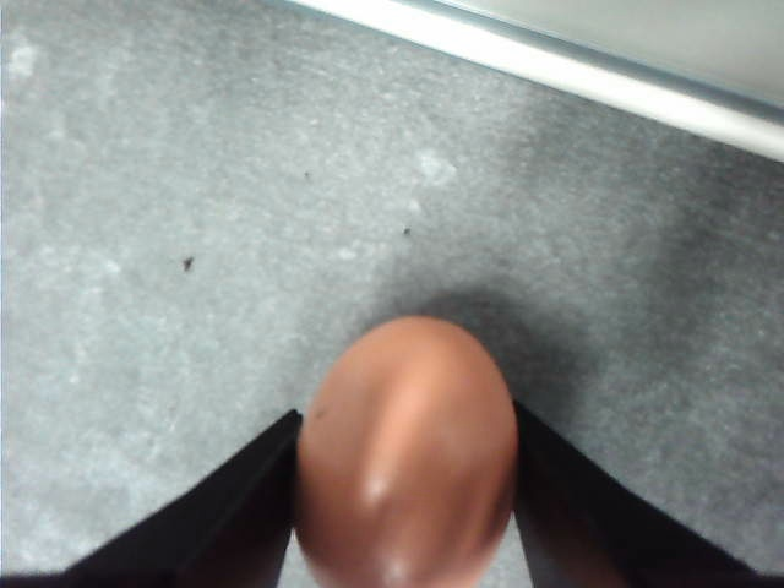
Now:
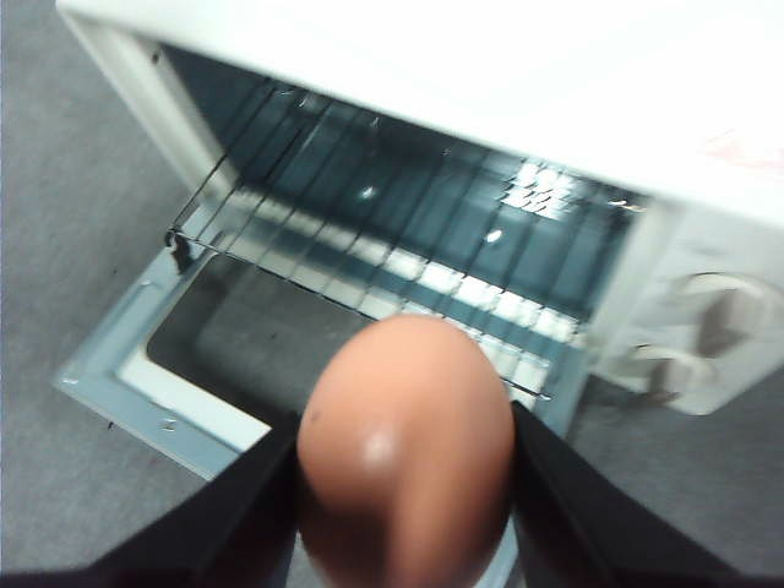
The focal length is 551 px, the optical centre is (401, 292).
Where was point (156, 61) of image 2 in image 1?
out of view
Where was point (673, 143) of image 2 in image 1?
out of view
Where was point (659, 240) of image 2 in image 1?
out of view
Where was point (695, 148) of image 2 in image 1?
out of view
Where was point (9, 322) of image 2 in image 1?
out of view
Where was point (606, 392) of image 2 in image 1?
out of view
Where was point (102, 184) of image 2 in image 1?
out of view
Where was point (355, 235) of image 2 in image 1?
out of view
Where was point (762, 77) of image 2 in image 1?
out of view
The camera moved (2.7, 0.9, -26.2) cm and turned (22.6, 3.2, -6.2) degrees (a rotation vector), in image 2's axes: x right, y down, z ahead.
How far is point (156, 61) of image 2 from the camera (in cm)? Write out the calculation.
Same point in image 1: out of view, so can't triangulate
Depth by eye: about 29.3 cm
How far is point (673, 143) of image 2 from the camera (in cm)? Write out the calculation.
Same point in image 1: out of view, so can't triangulate
Depth by eye: about 18.8 cm
